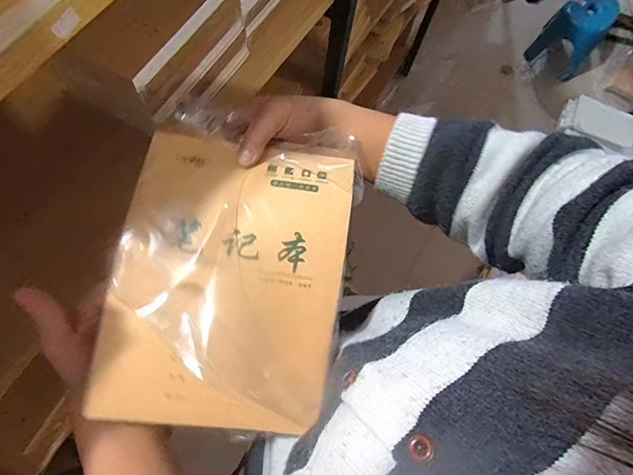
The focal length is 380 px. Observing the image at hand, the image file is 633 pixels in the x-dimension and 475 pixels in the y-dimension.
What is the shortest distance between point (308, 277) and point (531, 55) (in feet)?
6.07

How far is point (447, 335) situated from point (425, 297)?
0.234 feet

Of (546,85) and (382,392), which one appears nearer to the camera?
(382,392)

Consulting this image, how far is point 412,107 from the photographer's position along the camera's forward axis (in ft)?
5.74

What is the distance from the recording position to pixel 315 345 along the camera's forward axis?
31.4 centimetres

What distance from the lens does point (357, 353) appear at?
0.30 meters

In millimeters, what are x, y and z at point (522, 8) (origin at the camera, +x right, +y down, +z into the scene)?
(957, -1069, 1854)

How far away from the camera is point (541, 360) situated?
204 millimetres

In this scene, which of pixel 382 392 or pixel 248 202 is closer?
pixel 382 392

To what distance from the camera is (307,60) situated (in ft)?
2.57

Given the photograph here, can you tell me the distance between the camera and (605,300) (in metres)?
0.21

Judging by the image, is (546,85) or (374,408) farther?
(546,85)

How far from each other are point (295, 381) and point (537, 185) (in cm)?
26.0

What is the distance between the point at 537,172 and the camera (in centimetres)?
32.7

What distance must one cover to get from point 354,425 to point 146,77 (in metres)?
0.38

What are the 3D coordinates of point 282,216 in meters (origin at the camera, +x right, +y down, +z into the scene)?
(-0.029, -0.017, 0.323)

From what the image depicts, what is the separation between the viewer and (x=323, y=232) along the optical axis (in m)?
0.32

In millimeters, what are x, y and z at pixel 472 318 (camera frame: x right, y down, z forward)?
(110, 57, 274)

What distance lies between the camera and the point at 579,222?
27.4 cm

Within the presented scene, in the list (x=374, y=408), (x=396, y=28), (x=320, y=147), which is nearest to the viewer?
(x=374, y=408)

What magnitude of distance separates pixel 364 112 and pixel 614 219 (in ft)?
0.71

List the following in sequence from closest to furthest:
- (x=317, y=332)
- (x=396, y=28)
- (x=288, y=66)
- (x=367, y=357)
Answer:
(x=367, y=357) < (x=317, y=332) < (x=288, y=66) < (x=396, y=28)

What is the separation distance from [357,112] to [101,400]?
330 millimetres
